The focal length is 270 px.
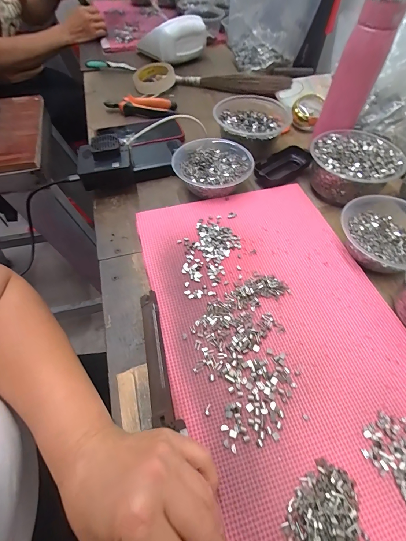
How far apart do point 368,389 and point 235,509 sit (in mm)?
167

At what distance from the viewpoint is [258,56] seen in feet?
2.26

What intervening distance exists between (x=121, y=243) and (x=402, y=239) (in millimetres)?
395

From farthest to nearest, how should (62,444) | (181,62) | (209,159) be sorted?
(181,62) → (209,159) → (62,444)

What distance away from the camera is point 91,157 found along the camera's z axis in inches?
16.23

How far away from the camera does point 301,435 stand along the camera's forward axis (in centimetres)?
25.0

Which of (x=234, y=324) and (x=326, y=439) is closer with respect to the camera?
(x=326, y=439)

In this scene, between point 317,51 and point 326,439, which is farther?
point 317,51

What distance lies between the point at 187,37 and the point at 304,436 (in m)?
0.91

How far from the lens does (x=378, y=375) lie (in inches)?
11.08

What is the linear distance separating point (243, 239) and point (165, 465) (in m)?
0.27

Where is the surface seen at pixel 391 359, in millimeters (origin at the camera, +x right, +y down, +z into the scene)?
(201, 95, 290)

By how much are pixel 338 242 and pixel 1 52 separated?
1.00 meters

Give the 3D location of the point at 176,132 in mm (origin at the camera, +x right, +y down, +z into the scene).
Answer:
(-53, -271, 535)

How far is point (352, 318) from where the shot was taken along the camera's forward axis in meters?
0.32

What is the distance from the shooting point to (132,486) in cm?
17.0

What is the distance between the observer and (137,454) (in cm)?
19.2

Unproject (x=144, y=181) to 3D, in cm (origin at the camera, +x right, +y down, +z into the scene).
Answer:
(-10.2, -15.3, 47.1)

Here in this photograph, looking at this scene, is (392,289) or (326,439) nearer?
(326,439)

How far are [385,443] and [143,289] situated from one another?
0.962 feet

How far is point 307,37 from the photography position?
0.67 meters

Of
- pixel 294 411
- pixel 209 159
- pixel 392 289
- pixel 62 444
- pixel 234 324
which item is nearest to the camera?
pixel 62 444

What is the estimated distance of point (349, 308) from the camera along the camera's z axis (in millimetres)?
325
